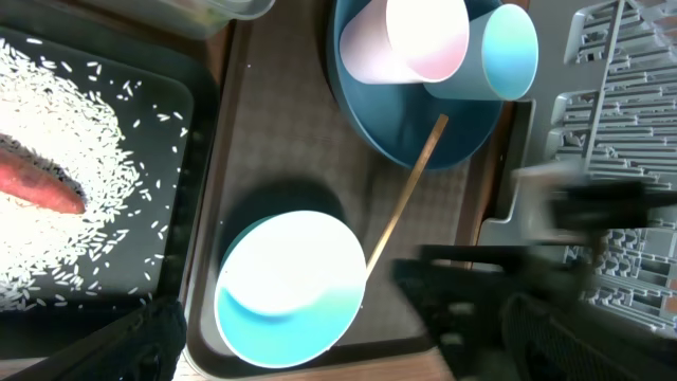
I need to line up with the carrot. How far sideways?
1) left 6.8 inches
2) right 6.8 inches

1

2 inches forward along the gripper axis — would that still leave it short of the carrot?
1) Yes
2) No

1

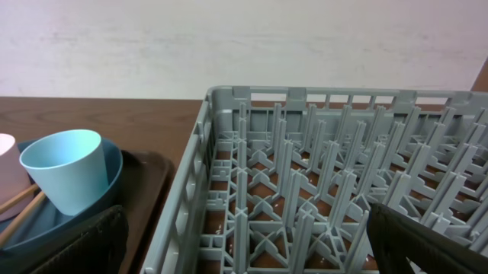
I need to line up with the pink cup. How far sideways?
1) left 10.1 inches
2) right 10.1 inches

1

4.2 inches forward along the gripper axis — would that still leave it short of the pink cup?
1) No
2) Yes

2

